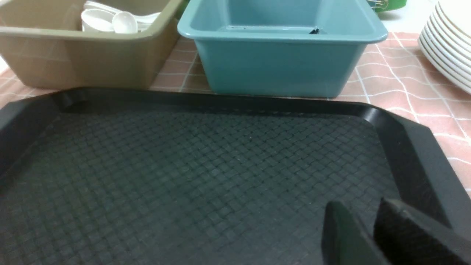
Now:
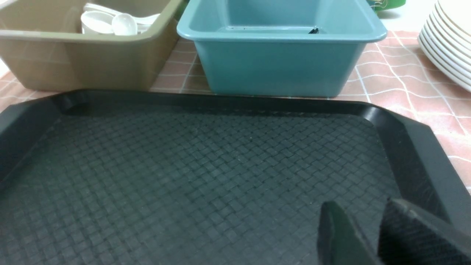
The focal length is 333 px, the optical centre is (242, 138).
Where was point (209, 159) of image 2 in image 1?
[209, 159]
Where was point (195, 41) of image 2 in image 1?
[196, 40]
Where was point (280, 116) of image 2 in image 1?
[280, 116]
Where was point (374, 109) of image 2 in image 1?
[373, 110]
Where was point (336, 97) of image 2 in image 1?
[336, 97]
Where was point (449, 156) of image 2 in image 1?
[449, 157]
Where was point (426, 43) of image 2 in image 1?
[426, 44]
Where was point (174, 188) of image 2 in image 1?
[173, 187]
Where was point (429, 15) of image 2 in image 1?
[430, 17]
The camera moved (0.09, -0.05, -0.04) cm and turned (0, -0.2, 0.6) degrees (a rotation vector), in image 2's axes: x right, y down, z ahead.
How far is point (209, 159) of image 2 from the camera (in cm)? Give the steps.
Match in image 1: (209, 159)
Lens distortion: small
Without the rotation = (209, 159) rotated by (0, 0.2, -0.6) degrees = (210, 159)
Parallax in x = 210 - 209 = 1 px, too small to triangulate
Depth by eye: about 34.3 cm
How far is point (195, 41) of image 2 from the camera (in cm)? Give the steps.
Match in image 1: (196, 40)
Lens distortion: small
Without the rotation = (196, 40) rotated by (0, 0.2, -0.6) degrees = (196, 41)
Parallax in x = 196 - 195 = 1 px, too small to triangulate
Depth by eye: about 37.8 cm
